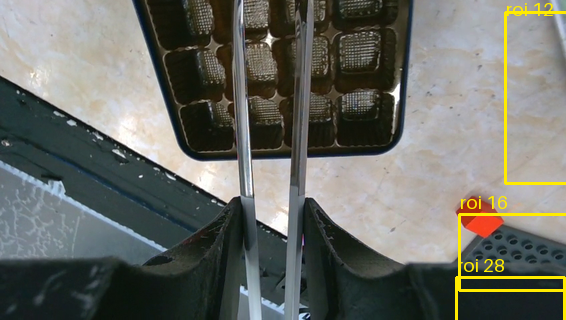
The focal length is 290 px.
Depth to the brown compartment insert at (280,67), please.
around 22.0 centimeters
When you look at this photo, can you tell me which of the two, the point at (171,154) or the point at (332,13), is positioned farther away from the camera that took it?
the point at (171,154)
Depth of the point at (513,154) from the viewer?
around 26.3 centimeters
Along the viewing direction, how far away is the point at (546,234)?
around 29.7 centimeters
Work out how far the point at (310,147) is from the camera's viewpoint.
around 23.8 centimeters
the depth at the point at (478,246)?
around 30.6 centimeters
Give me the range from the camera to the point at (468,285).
around 3.2 centimeters
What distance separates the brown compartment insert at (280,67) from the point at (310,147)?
around 6.7 centimeters
